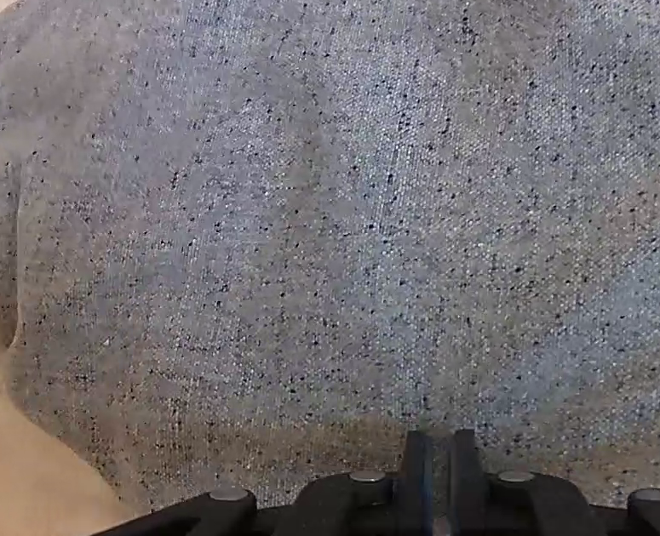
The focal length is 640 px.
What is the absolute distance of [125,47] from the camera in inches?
8.56

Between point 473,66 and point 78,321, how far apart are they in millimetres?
146

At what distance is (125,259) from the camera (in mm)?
197

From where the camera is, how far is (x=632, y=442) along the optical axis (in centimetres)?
13.9

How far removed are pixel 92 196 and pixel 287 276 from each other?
83mm

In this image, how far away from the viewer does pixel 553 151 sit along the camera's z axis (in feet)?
0.522

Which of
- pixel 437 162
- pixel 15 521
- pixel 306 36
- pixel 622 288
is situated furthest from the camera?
pixel 15 521

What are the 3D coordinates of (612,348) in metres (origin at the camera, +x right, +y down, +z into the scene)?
(0.070, 0.020, 0.146)

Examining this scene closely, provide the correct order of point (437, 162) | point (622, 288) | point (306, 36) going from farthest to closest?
point (306, 36), point (437, 162), point (622, 288)

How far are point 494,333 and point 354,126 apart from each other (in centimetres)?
7.1

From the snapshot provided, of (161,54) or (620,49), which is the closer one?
(620,49)

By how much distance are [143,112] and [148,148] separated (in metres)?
0.015

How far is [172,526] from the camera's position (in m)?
0.089

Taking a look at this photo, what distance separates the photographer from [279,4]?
20.0cm

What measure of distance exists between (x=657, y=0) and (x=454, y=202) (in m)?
0.092

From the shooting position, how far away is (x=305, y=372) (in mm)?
167

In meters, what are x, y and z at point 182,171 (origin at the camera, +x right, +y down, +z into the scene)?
(-0.048, -0.031, 0.198)

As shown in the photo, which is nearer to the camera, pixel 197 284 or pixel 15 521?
pixel 197 284

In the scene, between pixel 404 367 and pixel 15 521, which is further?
pixel 15 521

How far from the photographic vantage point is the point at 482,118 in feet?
0.549

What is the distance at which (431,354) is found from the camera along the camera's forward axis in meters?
0.161

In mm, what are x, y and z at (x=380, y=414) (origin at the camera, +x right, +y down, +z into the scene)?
(12, 37, 159)
